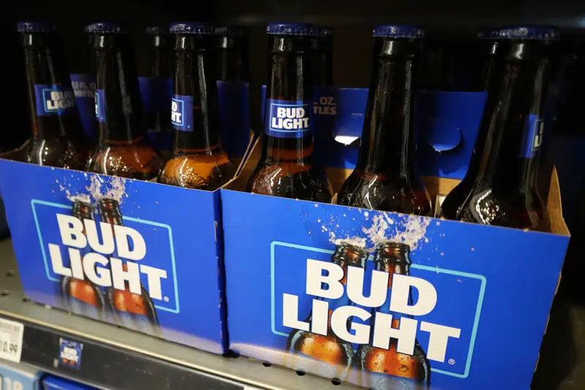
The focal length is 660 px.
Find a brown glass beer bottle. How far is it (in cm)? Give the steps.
Location: (390, 130)
Endpoints: (382, 209), (397, 25)
Apparent size = sqrt((397 - 382)^2 + (209 - 25)^2) = 185 px
Physical size: about 12.9 cm
Distance from the camera = focal length * physical size / apparent size = 660 * 12.9 / 185 = 46.0 cm
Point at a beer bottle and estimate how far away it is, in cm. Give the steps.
Location: (510, 138)
Endpoints: (492, 223), (531, 25)
Apparent size = sqrt((531 - 492)^2 + (223 - 25)^2) = 202 px
Physical size: about 13.1 cm
Distance from the camera = focal length * physical size / apparent size = 660 * 13.1 / 202 = 42.8 cm
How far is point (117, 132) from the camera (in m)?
0.516
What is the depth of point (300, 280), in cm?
43.9
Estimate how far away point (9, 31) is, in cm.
63.2
